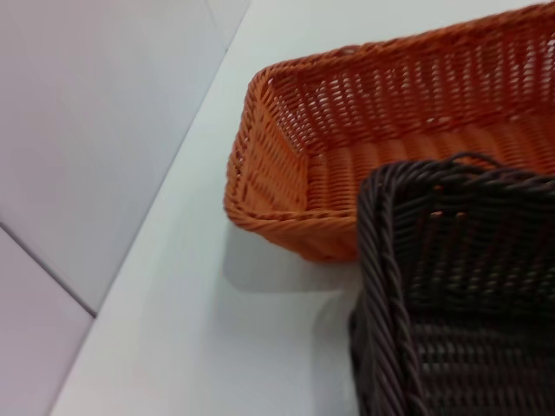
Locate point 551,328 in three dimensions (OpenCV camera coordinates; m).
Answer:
(0.185, 0.078, 0.354)

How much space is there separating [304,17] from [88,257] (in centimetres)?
46.6

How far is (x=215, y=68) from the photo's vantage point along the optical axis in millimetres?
731

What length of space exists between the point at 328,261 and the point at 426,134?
17.4cm

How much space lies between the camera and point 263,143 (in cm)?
47.1

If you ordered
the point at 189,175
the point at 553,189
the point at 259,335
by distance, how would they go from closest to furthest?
the point at 553,189 < the point at 259,335 < the point at 189,175

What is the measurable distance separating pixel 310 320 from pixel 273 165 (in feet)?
0.466

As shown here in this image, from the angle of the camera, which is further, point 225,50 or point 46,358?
point 225,50

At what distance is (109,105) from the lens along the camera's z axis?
51.6cm

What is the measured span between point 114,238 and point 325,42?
0.377 m

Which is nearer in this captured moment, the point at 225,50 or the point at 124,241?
the point at 124,241

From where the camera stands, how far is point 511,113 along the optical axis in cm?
48.9

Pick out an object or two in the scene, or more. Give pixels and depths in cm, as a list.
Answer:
- orange basket [347, 96]: 51.2 cm
- brown basket [460, 260]: 34.8 cm

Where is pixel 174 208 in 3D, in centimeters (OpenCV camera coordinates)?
(-10.4, -0.2, 56.4)

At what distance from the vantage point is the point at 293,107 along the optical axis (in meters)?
0.523

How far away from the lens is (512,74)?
0.474 meters

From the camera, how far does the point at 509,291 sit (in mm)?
359

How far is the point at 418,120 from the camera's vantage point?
20.17 inches
